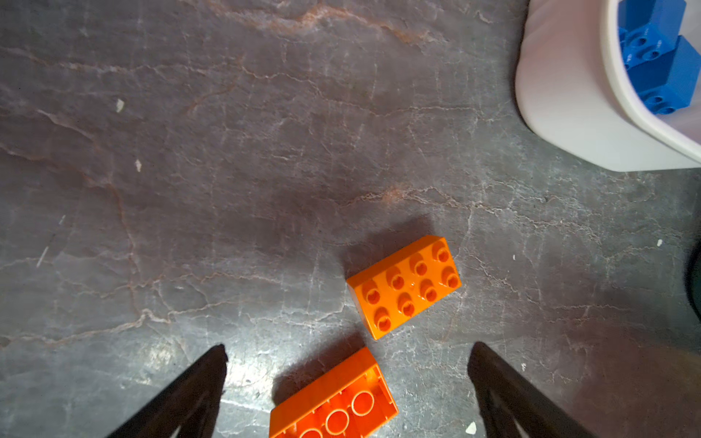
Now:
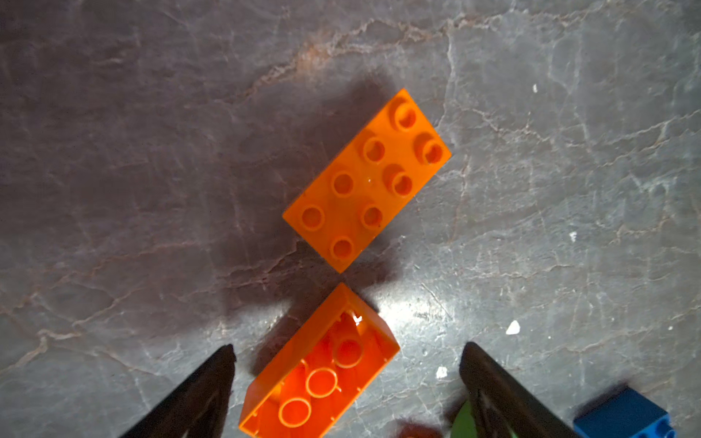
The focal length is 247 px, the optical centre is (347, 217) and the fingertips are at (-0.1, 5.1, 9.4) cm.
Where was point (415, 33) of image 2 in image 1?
[452, 202]
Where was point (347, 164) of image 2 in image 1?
[403, 270]
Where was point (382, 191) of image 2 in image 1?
[418, 294]
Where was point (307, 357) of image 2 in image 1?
[332, 397]
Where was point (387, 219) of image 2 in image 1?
[415, 313]
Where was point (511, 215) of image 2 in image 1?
[485, 336]
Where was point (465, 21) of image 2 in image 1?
[481, 206]
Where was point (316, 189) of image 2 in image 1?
[380, 279]
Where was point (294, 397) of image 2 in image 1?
[314, 427]
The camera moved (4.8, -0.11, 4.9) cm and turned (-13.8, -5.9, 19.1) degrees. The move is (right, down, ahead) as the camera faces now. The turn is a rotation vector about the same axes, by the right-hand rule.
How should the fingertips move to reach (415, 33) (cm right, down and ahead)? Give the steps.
Same point in image 1: (452, 202)
Lens distortion: small, but non-square pixels can throw off triangulation
Depth ≈ 10.7 cm
Right of the camera ≈ 2.9 cm
Down from the camera ≈ -7.4 cm
From the fingertips = (right, down, depth) - fingertips = (2.9, -7.4, 10.7) - (-0.1, 5.1, 9.4) = (3.0, -12.5, 1.3) cm
Would the fingertips close on that exact spot? no
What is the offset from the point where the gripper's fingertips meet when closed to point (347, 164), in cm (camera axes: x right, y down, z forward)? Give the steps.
Same point in image 1: (403, 270)
Lens distortion: small
With the camera's turn undone = (403, 270) rotated by (13.8, 5.9, -19.1) degrees = (434, 186)
Parallax in x = 434 - 347 = 87 px
Pixels from centre = 434 - 347 = 87 px
Depth = (focal length · move right - pixels from centre · move ahead) / parallax = (247 · 4.8 - 87 · 4.9) / 87 = (1185.6 - 426.3) / 87 = 759.3 / 87 = 8.7 cm
Right of the camera = (x - centre x) · depth / focal length = (347 - 347) · 8.7 / 247 = 0.0 cm
Down from the camera = (y - centre y) · depth / focal length = (164 - 217) · 8.7 / 247 = -1.9 cm
From the fingertips = (right, down, depth) - fingertips = (0.0, -1.9, 8.7) - (-0.1, 5.1, 9.4) = (0.1, -7.0, -0.7) cm
Would the fingertips close on that exact spot? no
